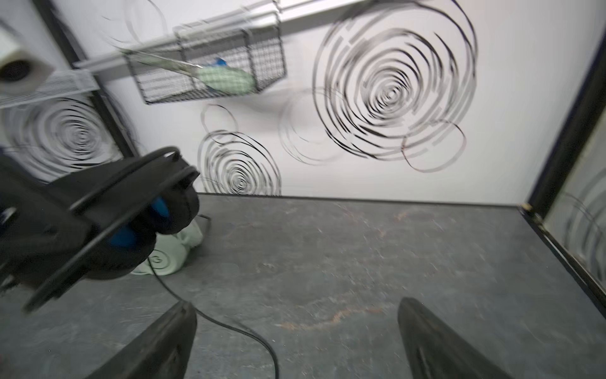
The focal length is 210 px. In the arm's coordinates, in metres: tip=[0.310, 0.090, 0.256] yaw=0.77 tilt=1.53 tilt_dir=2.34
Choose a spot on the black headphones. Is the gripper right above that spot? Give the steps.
Black headphones: pixel (131, 210)
Going straight down, the gripper lands: below the image
Gap right in the image: about -0.129 m
Gap up in the image: about 0.083 m
Image right, in the arm's axes = (cos(yaw), sin(yaw)) = (cos(0.77), sin(0.77)) = (0.718, 0.696)
Image up, in the arm's axes = (-sin(yaw), cos(yaw)) = (-0.696, 0.718)
Move = gap right * image right + gap up * image up = -0.129 * (0.718, 0.696) + 0.083 * (-0.696, 0.718) = (-0.150, -0.030) m
New position = tip + move = (0.310, 0.090) + (-0.150, -0.030) = (0.160, 0.060) m
Distance to move = sqrt((-0.150)^2 + (-0.030)^2) = 0.153 m
Lined up (within 0.02 m)? 0.153 >= 0.02, so no
